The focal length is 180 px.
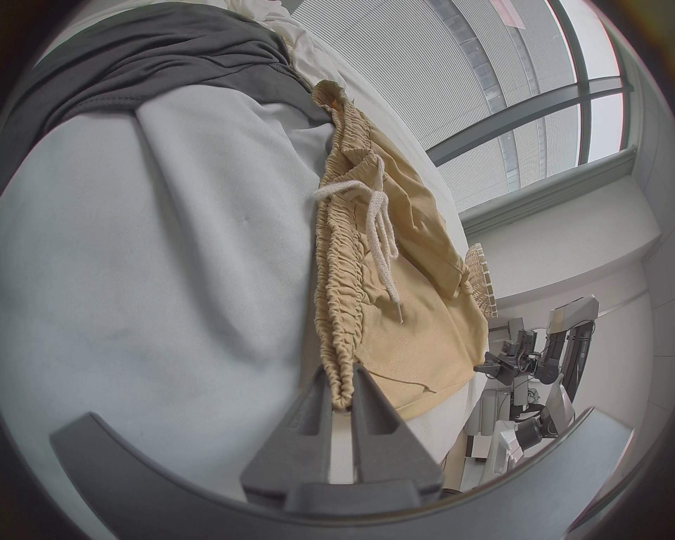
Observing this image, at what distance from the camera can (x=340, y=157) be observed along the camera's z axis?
13.2cm

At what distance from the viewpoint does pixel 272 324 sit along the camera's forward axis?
0.264ft

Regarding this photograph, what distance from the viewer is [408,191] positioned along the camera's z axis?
0.164m

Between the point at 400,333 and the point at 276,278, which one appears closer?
the point at 276,278

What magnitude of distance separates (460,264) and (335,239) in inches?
7.41

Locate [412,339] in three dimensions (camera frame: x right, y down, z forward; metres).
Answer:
(0.075, 0.068, 0.165)

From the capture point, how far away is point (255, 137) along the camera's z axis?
0.082 meters

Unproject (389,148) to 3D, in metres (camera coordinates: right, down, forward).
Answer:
(0.052, -0.118, 0.153)

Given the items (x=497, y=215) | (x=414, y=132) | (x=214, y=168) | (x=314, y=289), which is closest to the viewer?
(x=214, y=168)

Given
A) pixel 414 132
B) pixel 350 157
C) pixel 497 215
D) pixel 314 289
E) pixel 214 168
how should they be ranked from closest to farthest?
pixel 214 168, pixel 314 289, pixel 350 157, pixel 414 132, pixel 497 215

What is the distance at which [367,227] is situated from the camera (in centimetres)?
12.0

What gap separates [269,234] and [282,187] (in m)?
0.031

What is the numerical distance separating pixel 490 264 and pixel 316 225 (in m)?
2.198

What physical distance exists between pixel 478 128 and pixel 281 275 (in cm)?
168.4

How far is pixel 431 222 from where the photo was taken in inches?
6.77

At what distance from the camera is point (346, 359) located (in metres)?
0.077

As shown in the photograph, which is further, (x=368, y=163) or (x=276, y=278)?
(x=368, y=163)

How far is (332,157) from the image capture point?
0.425ft

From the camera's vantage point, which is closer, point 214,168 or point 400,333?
point 214,168

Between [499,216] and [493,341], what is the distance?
1563 millimetres

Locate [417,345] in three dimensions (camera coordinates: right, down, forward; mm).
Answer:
(84, 77, 170)

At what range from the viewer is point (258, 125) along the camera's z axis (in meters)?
0.083
